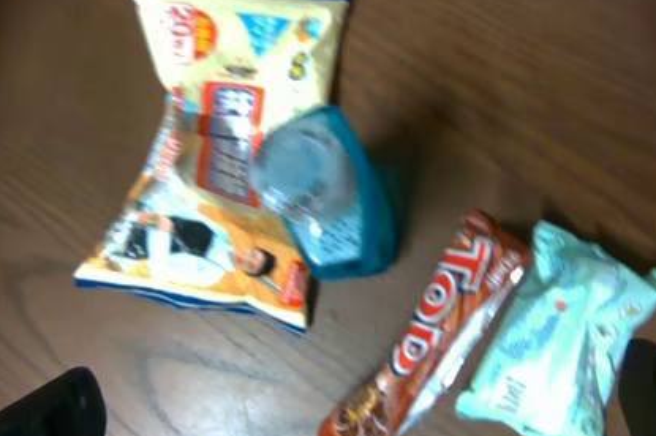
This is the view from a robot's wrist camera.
I need to center on the teal packet seen at x=582, y=302. Shift left or right? Tell me briefly.

Right!

What advance is still needed to bring the fingertips level with the teal packet seen at x=582, y=302, in centimeters? Tell me briefly.

Approx. 16 cm.

